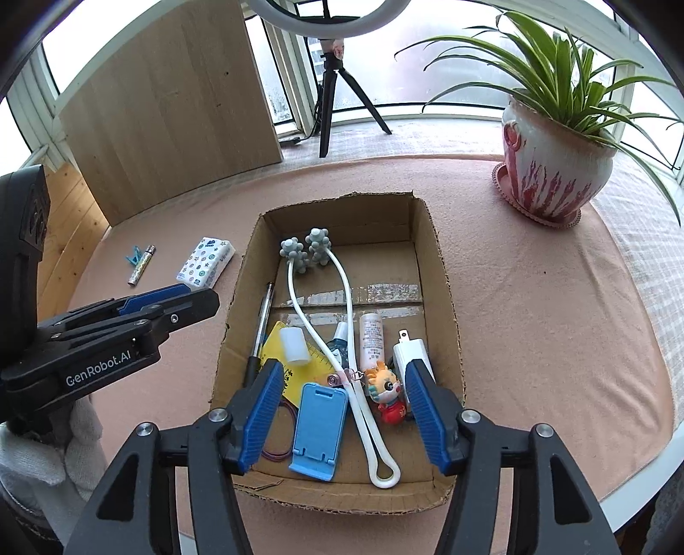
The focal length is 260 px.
Distance of the cardboard box at 445,299 from camera < 28 cm? (yes/no)
Answer:
yes
What's the distance between the cardboard box at 445,299 and point 502,444 (cm)?
Answer:
13.0 cm
Would you say point 502,444 is behind point 225,121, depth-wise, from the camera's view? (yes/no)
Answer:
no
camera to point 504,491 longer than camera to point 481,492? (yes/no)
Answer:
yes
How much distance separates the camera from point 337,252 (cm)?
Answer:
28.2 cm
Point 365,101: more than 75 cm from the lens or not? (yes/no)
Answer:
no
